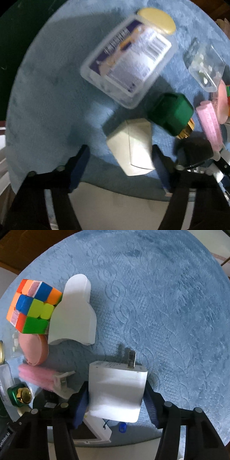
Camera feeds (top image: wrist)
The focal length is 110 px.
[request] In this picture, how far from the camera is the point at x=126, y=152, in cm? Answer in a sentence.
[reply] The point at x=126, y=152 is at a depth of 10.6 centimeters.
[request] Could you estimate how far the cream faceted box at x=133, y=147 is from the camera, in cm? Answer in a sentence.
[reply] The camera sees the cream faceted box at x=133, y=147 at a depth of 10.4 centimeters.
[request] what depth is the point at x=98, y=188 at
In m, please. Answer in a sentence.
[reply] The point at x=98, y=188 appears at a camera distance of 0.147 meters.
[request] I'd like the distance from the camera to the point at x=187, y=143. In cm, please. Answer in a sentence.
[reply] In camera coordinates, the point at x=187, y=143 has a depth of 12.9 centimeters.
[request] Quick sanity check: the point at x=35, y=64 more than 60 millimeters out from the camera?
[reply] Yes.
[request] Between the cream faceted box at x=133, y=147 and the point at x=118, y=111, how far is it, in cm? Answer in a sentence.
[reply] A straight line from the point at x=118, y=111 to the cream faceted box at x=133, y=147 would be 4.7 centimeters long.
